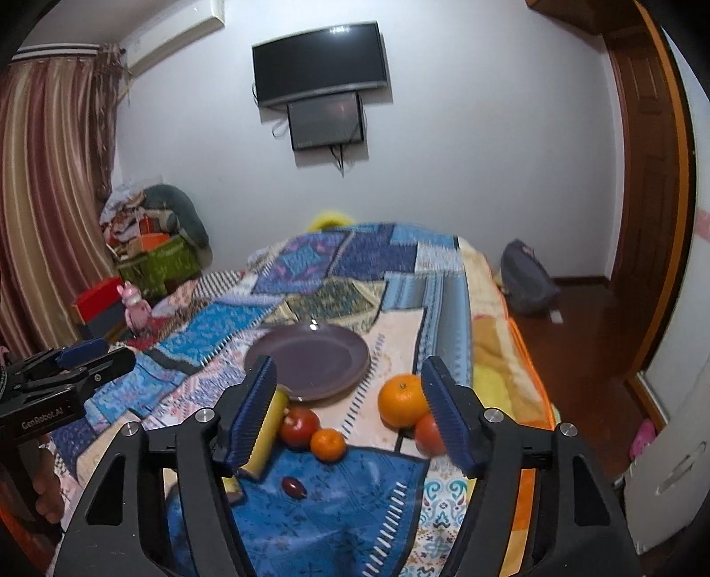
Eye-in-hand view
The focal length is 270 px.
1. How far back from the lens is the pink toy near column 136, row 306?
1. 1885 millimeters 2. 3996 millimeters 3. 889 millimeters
3
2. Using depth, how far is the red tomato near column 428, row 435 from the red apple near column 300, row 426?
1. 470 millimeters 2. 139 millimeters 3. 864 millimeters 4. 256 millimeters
2
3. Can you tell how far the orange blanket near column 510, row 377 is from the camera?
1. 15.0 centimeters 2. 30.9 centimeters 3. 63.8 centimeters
2
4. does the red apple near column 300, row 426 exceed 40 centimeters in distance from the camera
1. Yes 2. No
2
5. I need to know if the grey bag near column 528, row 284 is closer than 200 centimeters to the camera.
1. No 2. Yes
2
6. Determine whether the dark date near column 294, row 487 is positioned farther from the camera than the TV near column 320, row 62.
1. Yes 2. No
2
